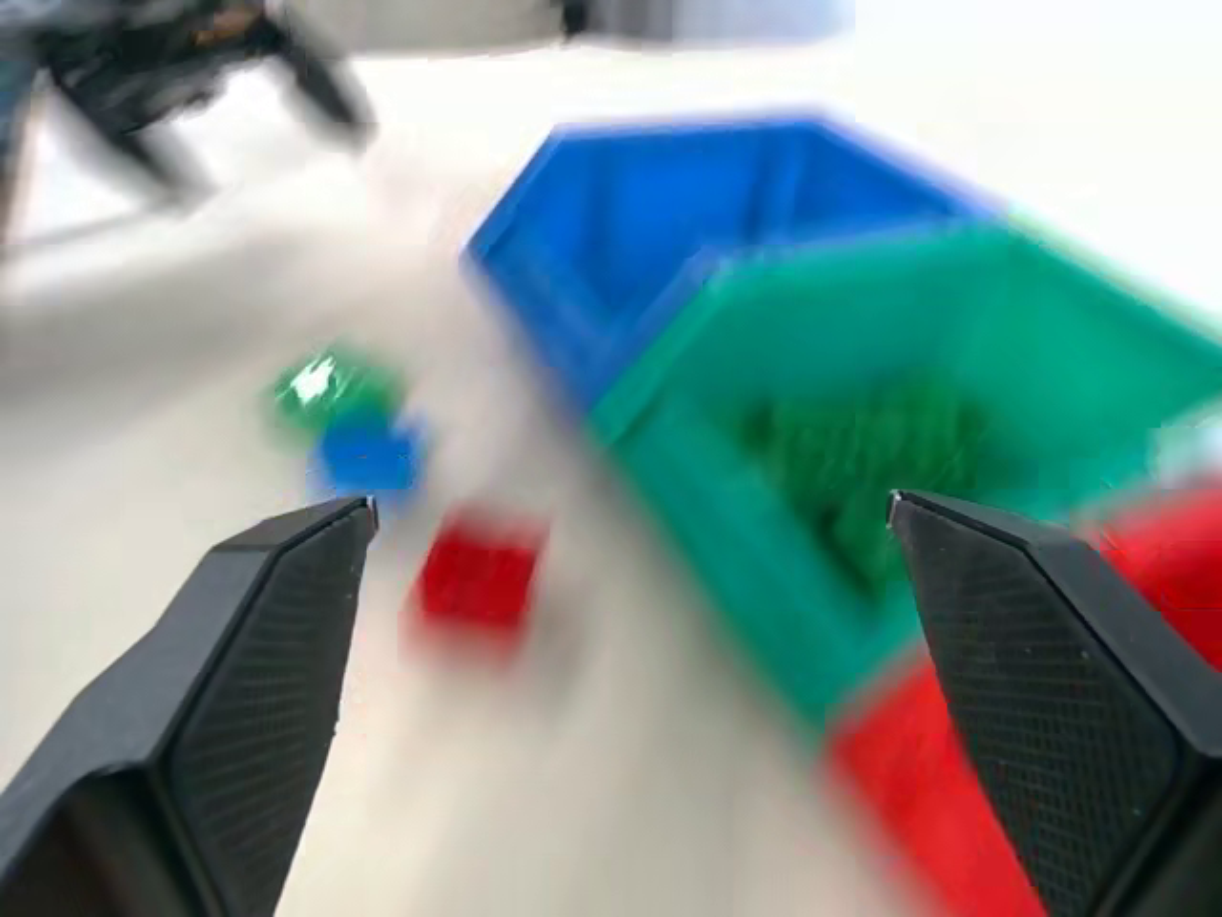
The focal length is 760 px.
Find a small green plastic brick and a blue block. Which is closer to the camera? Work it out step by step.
Small green plastic brick: pixel (333, 386), depth ~ 26.7 cm
Blue block: pixel (621, 218), depth ~ 32.9 cm
Depths: 26.7 < 32.9
Closer to the camera: small green plastic brick
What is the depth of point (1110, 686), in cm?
6.2
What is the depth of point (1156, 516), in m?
0.169
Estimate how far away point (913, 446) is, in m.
0.254
